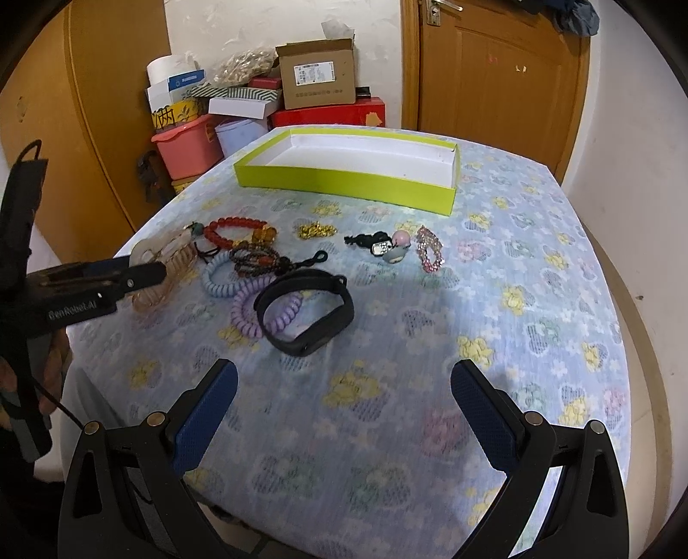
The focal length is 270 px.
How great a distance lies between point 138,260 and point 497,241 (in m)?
0.341

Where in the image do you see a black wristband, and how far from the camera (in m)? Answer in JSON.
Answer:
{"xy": [308, 312], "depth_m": 0.187}

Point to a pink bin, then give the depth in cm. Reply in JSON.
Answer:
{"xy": [187, 146], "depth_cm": 70.8}

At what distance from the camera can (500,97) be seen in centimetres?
72.1

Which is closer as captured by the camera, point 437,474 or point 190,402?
point 190,402

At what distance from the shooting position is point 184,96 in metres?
0.631

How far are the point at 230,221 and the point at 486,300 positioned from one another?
259 millimetres

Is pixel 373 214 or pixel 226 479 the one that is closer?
pixel 226 479

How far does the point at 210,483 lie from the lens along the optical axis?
0.109 m

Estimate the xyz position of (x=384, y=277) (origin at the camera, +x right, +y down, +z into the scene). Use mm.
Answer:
(33, -8, 204)

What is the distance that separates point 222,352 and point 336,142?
35.6cm

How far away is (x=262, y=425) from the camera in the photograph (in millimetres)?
135

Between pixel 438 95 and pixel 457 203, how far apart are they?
2.808ft

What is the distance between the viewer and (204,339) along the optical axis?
0.175 m

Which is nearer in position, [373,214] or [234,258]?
[234,258]

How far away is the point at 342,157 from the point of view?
35.8 cm

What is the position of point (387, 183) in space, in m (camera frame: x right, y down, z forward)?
(0.046, -0.106, 0.251)

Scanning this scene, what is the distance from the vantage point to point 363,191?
0.269 m

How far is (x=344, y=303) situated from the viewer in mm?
170
